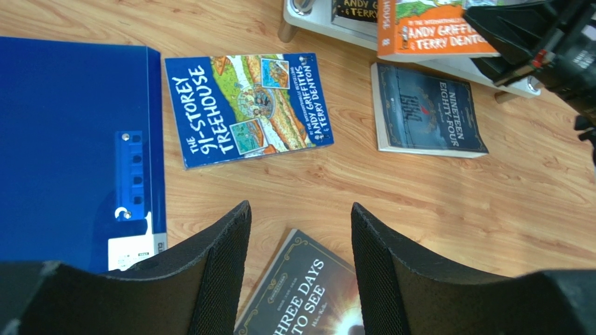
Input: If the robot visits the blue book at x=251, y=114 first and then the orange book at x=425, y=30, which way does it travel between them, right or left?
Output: right
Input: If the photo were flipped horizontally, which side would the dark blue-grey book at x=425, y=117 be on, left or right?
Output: left
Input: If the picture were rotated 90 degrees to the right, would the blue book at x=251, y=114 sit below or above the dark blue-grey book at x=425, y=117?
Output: above
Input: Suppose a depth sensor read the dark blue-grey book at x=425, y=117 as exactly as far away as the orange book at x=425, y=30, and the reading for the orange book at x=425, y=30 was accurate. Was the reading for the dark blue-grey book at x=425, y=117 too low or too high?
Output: too low
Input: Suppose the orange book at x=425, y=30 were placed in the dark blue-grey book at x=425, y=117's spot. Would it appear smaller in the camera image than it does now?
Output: yes
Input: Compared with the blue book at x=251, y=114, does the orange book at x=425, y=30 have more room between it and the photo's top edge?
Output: no
